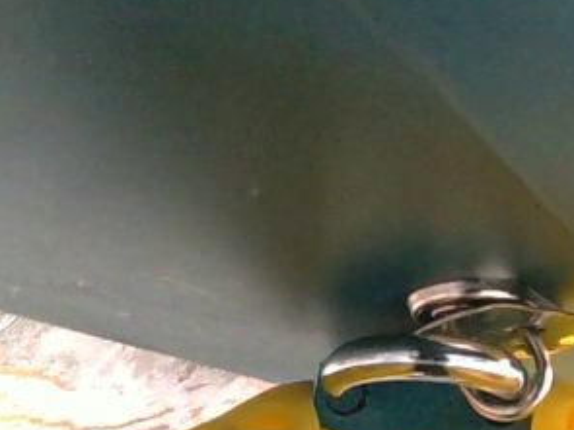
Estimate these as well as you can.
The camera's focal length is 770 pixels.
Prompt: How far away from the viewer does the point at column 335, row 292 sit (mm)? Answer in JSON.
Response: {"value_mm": 85}

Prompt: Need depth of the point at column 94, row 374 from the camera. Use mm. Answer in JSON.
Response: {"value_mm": 155}

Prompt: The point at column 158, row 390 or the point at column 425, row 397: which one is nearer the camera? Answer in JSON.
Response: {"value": "point at column 425, row 397"}

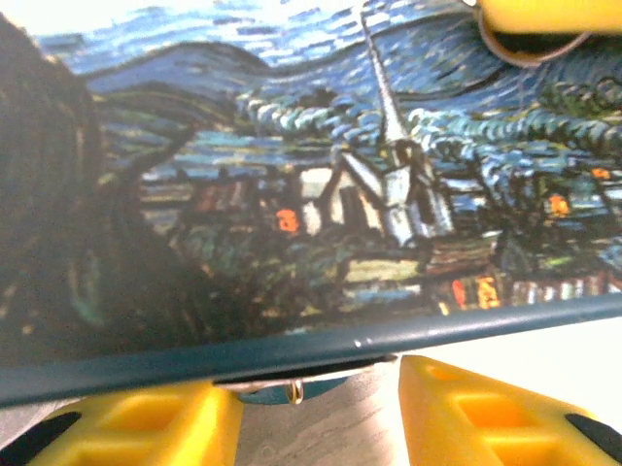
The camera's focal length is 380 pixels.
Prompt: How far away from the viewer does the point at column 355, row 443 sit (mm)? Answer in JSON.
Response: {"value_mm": 103}

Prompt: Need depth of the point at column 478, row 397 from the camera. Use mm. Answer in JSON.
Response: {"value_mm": 69}

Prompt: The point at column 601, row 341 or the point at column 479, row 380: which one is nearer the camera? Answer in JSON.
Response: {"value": "point at column 479, row 380"}

